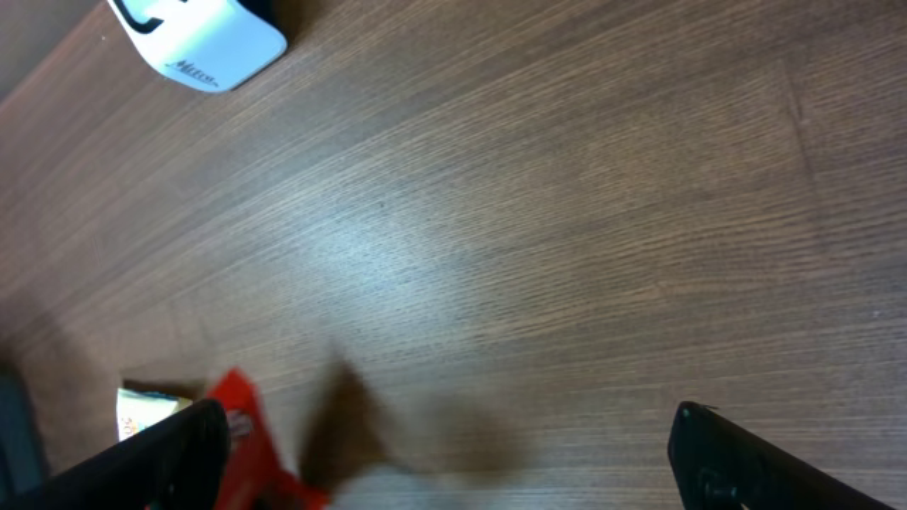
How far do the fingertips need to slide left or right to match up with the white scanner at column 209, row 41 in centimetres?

15.8 centimeters left

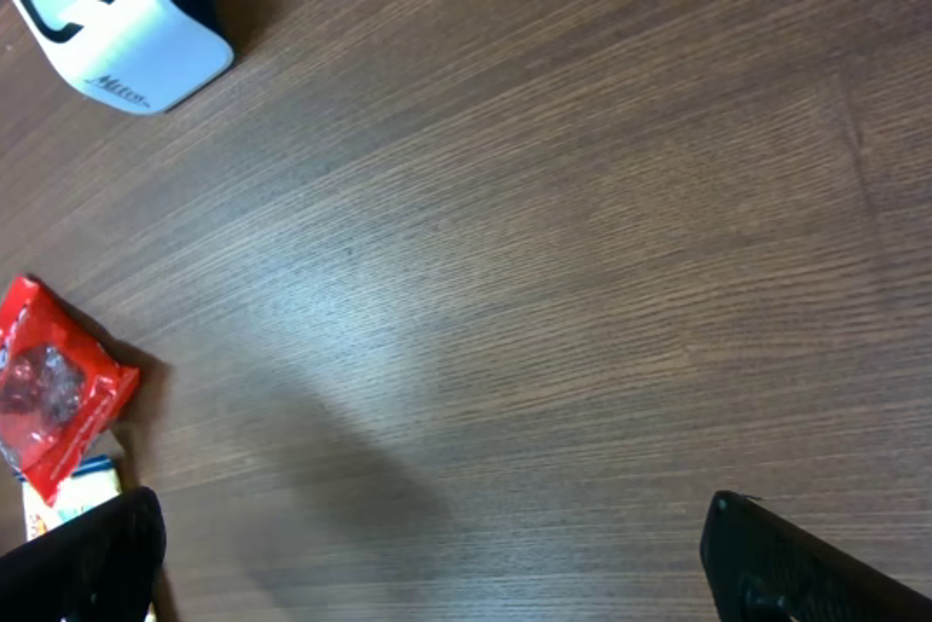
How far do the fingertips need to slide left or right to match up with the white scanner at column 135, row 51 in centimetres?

16.0 centimeters left

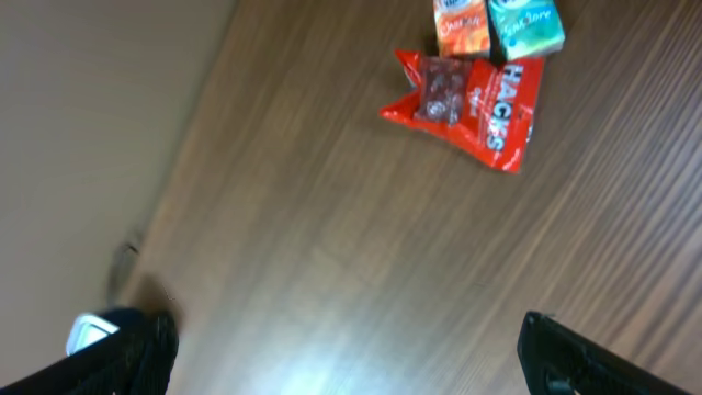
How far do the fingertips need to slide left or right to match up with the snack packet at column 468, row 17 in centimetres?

12.6 centimeters right

